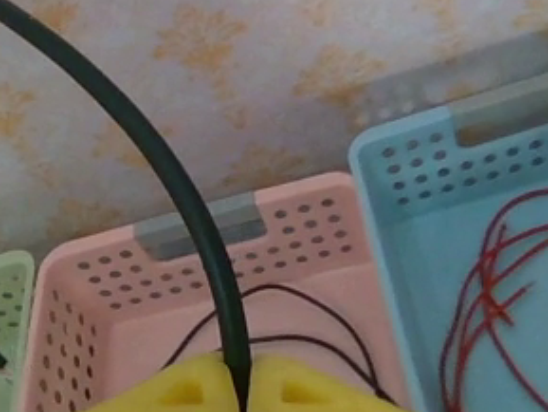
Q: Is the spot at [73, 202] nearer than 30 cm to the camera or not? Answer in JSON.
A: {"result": false}
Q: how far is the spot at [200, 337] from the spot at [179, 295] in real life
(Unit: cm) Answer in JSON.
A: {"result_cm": 3.1}
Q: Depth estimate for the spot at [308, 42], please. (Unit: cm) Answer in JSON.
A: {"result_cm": 44.7}
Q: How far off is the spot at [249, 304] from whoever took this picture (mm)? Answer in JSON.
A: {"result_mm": 503}
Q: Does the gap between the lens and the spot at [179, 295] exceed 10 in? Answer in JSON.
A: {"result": true}
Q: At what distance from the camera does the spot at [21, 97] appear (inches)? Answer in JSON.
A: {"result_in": 18.0}
